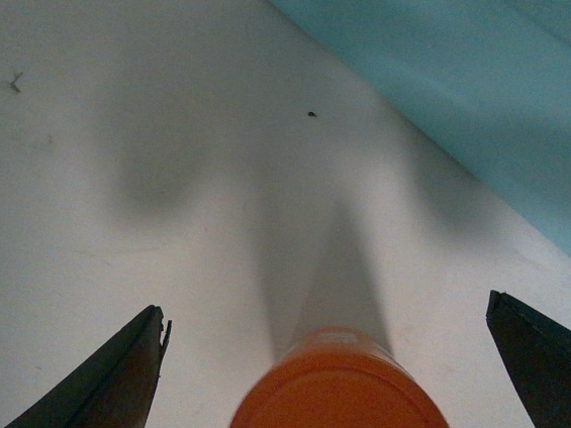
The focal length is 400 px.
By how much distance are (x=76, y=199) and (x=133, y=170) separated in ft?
0.093

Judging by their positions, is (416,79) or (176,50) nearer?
(416,79)

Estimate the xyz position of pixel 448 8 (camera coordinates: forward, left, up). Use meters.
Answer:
(0.101, -0.041, 0.051)

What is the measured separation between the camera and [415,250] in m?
0.157

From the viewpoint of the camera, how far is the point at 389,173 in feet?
0.536

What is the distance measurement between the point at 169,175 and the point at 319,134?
2.58 inches

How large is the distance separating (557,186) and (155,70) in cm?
16.3

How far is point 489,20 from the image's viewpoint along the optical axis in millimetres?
93

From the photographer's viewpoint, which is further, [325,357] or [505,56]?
[505,56]

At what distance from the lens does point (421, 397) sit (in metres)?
0.072

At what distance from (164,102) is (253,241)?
0.246 feet

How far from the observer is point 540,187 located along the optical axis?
0.129m

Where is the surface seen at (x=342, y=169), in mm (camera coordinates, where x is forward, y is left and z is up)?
(164, -23, 18)

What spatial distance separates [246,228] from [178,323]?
46mm

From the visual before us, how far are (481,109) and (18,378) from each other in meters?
0.197

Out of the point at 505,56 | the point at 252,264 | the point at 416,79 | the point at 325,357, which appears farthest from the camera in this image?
the point at 252,264

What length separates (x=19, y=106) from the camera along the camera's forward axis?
0.184m

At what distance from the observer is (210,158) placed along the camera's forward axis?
170mm

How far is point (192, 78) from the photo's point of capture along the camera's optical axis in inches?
7.03

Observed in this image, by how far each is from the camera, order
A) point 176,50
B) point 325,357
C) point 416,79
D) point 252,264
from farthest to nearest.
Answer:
point 176,50, point 252,264, point 416,79, point 325,357

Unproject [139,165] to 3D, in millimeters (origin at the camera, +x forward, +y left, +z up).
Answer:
(172, 63, 21)

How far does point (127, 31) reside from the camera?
18.7 cm
